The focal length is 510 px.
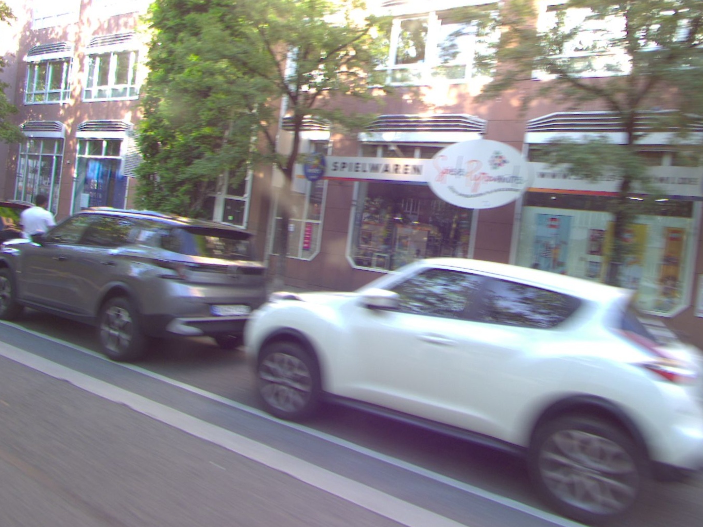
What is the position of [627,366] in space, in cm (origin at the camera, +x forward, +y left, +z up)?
(314, -179, -64)

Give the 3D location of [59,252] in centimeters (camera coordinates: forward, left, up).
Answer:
(671, 360, 13)

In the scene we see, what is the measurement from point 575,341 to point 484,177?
27.7 feet

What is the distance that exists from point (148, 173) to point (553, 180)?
12.6 m

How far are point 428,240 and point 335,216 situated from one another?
256 inches

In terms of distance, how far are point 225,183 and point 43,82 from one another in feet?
56.5

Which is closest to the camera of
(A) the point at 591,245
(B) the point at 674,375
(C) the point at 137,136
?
(B) the point at 674,375

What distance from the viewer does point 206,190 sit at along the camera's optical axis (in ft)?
52.9

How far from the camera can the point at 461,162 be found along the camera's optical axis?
461 inches

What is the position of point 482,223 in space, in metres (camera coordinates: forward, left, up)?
(12.90, -3.42, 1.00)

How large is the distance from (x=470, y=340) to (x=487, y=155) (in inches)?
336

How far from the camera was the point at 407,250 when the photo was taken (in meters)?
14.6

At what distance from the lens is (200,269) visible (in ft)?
19.0

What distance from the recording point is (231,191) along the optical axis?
16.3 m

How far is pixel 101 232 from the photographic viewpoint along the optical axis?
6.44 m

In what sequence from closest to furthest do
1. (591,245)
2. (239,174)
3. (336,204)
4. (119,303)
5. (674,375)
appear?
(674,375) < (119,303) < (591,245) < (239,174) < (336,204)

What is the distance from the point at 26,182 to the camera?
2615cm

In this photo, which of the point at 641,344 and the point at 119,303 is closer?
the point at 641,344

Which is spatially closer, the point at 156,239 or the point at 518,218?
the point at 156,239

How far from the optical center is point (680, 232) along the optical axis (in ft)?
34.5

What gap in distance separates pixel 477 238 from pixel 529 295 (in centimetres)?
962

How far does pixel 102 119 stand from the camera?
22.7 metres

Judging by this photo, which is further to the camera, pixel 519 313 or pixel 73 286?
pixel 73 286
